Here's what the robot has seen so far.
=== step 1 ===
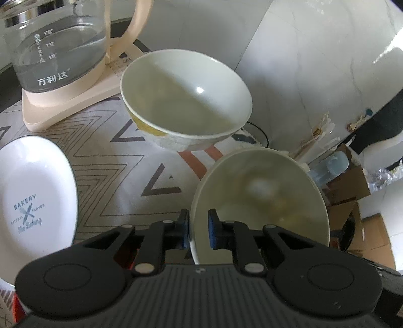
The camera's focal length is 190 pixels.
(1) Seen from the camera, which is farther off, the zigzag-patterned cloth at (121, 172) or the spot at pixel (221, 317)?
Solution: the zigzag-patterned cloth at (121, 172)
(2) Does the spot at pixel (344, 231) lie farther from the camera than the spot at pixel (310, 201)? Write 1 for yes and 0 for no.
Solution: 1
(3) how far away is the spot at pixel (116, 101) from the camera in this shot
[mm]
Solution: 242 mm.
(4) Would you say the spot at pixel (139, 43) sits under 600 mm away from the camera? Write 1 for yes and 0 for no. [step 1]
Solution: 1
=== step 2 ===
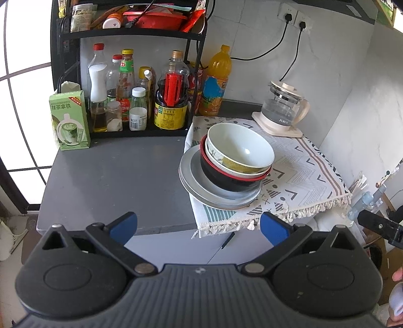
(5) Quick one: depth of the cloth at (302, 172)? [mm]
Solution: Looks like 580 mm.
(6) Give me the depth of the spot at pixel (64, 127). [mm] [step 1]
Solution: Estimated at 202 mm.
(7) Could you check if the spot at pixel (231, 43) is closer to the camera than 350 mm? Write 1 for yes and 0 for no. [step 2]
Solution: 0
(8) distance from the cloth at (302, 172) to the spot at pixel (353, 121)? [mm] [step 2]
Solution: They're about 835 mm apart.
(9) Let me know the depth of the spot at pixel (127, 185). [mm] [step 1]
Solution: The spot at pixel (127, 185) sits about 199 mm away.
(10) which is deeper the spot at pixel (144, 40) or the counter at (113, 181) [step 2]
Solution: Looks like the spot at pixel (144, 40).
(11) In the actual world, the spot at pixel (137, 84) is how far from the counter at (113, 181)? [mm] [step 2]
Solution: They're about 290 mm apart.
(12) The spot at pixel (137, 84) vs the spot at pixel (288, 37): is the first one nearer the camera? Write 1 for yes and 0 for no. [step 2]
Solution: 1
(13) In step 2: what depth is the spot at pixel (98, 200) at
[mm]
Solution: Around 363 mm.
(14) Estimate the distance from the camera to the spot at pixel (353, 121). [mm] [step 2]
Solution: Maybe 916 mm.
